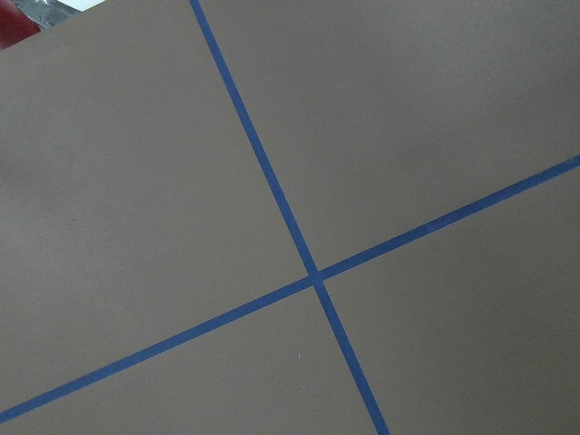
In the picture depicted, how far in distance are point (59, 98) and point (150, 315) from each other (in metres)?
0.27

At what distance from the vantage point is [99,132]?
462 millimetres

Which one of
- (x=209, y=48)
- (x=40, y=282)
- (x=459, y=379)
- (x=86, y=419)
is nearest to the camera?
(x=459, y=379)

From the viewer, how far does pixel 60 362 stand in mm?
416

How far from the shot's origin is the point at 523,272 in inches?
15.05

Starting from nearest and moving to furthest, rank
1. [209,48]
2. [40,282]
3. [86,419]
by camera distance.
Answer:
1. [86,419]
2. [40,282]
3. [209,48]

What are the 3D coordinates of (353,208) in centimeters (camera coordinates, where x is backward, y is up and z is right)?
(-41.3, 1.1, 6.2)

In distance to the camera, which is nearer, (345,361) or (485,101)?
(345,361)

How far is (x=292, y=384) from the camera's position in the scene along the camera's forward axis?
1.268 ft

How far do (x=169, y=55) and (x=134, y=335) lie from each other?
0.996ft

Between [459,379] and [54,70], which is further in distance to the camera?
[54,70]

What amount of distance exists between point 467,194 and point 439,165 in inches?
1.49

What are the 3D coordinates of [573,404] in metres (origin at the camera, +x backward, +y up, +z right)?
(-0.356, -0.157, 0.241)

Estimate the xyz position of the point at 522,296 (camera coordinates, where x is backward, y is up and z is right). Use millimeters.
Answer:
(-378, -69, 208)

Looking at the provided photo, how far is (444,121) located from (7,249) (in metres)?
0.47

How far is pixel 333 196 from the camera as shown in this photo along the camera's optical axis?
1.370 feet

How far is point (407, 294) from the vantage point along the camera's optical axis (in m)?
0.39

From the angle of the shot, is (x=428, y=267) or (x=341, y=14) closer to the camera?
(x=428, y=267)

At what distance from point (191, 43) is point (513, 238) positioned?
15.39 inches

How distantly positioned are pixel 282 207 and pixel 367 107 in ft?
0.45

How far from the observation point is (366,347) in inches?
15.17

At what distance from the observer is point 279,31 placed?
46.2cm

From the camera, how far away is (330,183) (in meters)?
0.42
